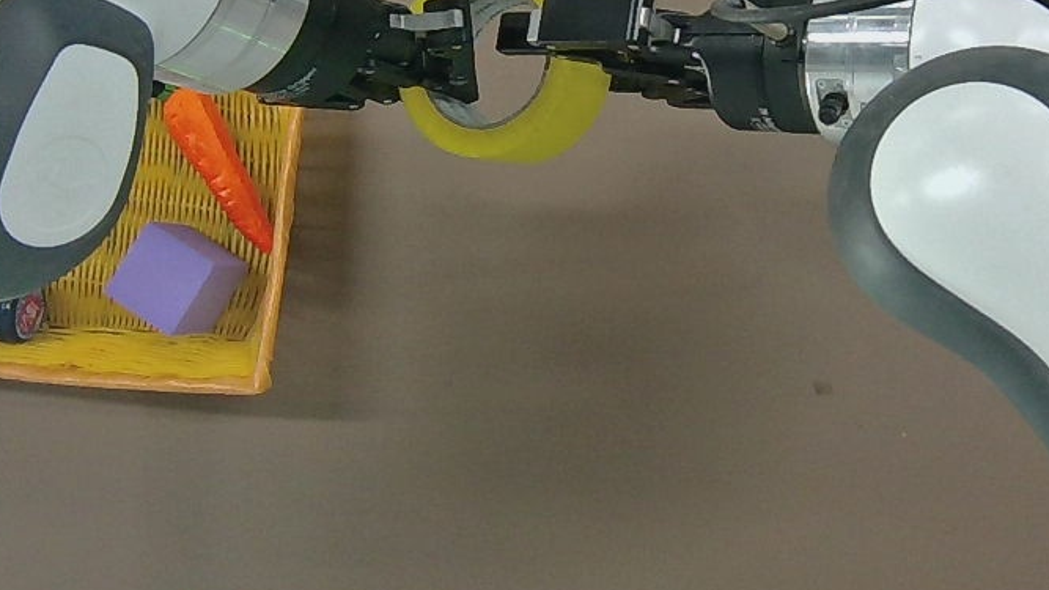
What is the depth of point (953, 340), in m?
0.33
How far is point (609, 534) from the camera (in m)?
0.83
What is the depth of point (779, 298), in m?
0.84
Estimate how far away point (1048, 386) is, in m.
0.31
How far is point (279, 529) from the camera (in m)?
0.82
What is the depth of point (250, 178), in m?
0.82
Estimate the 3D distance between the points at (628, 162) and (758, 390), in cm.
20.5
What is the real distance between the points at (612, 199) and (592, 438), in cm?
18.6
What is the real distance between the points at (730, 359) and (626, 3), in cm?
42.8
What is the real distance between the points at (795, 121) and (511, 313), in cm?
40.9
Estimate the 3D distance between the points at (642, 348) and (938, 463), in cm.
24.6
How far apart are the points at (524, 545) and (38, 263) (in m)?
0.55
